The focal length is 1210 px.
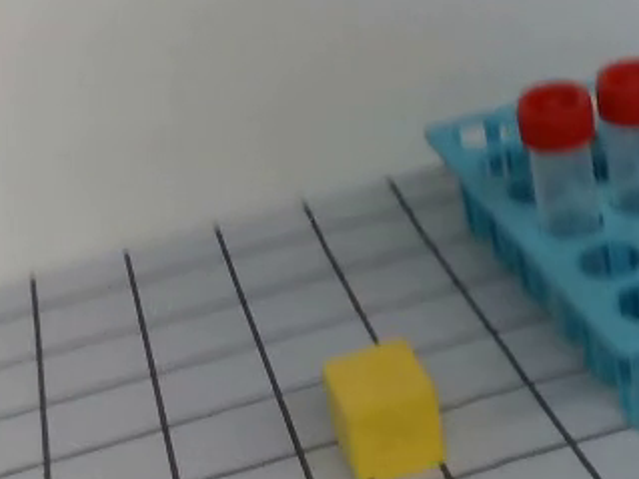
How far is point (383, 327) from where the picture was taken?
22.14 inches

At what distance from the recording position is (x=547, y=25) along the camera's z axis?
0.660 metres

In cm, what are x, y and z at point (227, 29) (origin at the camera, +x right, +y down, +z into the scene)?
(-4.7, -10.7, 61.7)

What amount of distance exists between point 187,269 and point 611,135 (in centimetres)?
24.3

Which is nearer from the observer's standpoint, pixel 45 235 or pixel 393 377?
pixel 393 377

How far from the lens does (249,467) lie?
49.4 cm

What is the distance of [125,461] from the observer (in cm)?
51.0

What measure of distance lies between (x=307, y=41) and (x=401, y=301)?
150 millimetres

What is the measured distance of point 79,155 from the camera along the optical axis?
632 mm

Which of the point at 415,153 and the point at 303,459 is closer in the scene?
the point at 303,459

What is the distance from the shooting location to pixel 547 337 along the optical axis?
53.5cm

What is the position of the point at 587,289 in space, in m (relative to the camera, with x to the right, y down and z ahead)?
(0.102, 0.019, 0.463)

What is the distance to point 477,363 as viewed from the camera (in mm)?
527

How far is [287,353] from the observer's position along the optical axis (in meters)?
0.558

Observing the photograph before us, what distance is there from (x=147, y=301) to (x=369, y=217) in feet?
0.417

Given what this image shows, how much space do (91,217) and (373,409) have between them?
24.9 centimetres

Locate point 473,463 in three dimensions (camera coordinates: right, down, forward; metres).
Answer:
(0.059, 0.086, 0.473)

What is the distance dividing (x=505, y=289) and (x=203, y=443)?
0.161 meters

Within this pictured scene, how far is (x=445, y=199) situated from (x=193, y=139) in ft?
0.462

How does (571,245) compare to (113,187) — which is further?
(113,187)

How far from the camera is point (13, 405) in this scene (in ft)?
1.825
